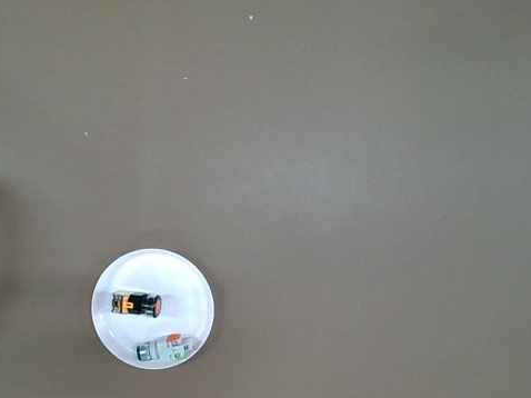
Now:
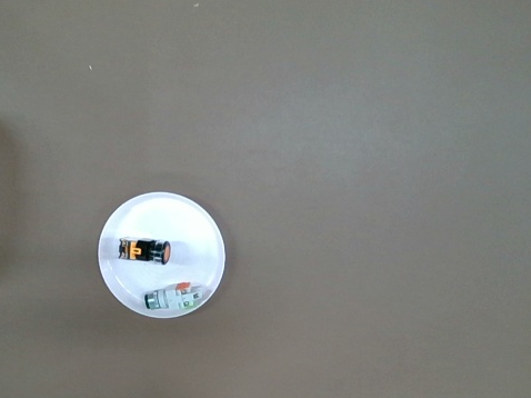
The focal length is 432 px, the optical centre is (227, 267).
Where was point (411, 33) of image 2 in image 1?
[382, 102]
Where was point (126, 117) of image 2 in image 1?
[119, 178]
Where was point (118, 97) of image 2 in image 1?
[112, 160]
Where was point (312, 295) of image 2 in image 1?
[299, 344]
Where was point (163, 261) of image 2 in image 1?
[155, 314]
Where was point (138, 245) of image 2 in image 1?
[130, 299]
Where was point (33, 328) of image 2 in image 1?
[26, 381]
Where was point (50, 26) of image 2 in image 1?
[49, 96]
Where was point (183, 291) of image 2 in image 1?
[174, 343]
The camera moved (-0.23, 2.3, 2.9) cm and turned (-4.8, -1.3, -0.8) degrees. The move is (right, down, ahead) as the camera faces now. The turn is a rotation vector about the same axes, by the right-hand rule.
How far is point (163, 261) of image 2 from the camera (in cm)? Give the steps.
Same point in image 1: (155, 314)
Lens distortion: small
With the camera's turn undone = (155, 314) rotated by (4.8, 1.3, 0.8) degrees = (165, 277)
Shift in y = 277 - 261 = 16 px
Pixels from centre = 277 - 267 = 10 px
Depth = (focal length * move down - pixels from centre * move ahead) / shift = (432 * 2.3 - 10 * 2.9) / 16 = (993.6 - 29) / 16 = 964.6 / 16 = 60.3 cm
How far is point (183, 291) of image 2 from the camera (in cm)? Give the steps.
Same point in image 1: (174, 343)
Lens distortion: small
With the camera's turn undone = (174, 343) rotated by (4.8, 1.3, 0.8) degrees = (184, 305)
Shift in y = 305 - 291 = 14 px
Pixels from centre = 305 - 267 = 38 px
Depth = (focal length * move down - pixels from centre * move ahead) / shift = (432 * 2.3 - 38 * 2.9) / 14 = (993.6 - 110.2) / 14 = 883.4 / 14 = 63.1 cm
